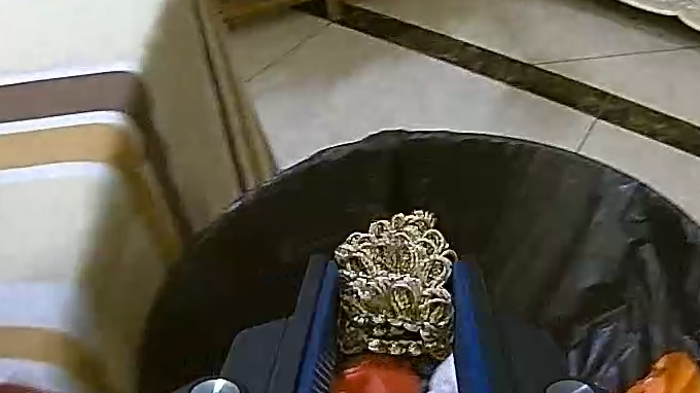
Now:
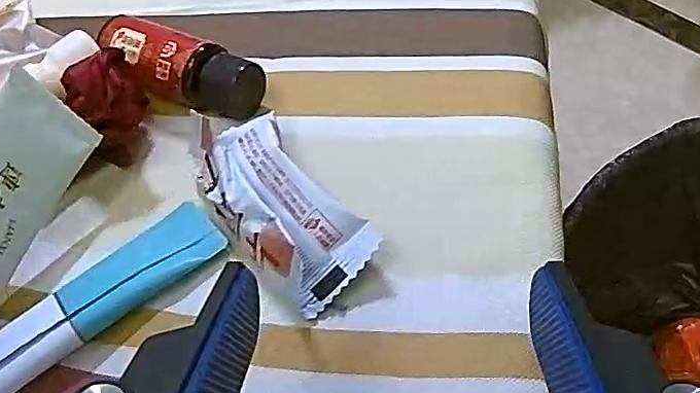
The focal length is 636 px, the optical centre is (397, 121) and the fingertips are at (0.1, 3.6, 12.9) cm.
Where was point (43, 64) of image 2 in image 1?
out of view
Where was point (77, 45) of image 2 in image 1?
out of view
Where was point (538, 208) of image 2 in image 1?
[73, 232]
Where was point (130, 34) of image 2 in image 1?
out of view
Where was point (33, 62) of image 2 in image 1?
out of view
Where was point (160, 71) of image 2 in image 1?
out of view
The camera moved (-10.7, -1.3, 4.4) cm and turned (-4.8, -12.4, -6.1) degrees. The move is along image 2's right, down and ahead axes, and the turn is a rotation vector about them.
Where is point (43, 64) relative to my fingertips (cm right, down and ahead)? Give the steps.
In image 1: out of view, so can't triangulate
Estimated depth ~ 20.5 cm
Right of the camera ~ -12.9 cm
Down from the camera ~ -2.1 cm
From the fingertips = (right, down, depth) - fingertips = (-12.9, -2.1, 20.5) - (0.1, 3.6, 12.9) = (-13.0, -5.7, 7.6) cm
Would closing now pinch that exact spot? no
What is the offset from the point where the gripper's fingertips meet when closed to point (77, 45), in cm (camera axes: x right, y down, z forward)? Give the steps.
In image 1: out of view, so can't triangulate
Estimated depth ~ 21.2 cm
Right of the camera ~ -11.8 cm
Down from the camera ~ -2.8 cm
From the fingertips = (right, down, depth) - fingertips = (-11.8, -2.8, 21.2) - (0.1, 3.6, 12.9) = (-11.9, -6.4, 8.3) cm
Would closing now pinch that exact spot? no
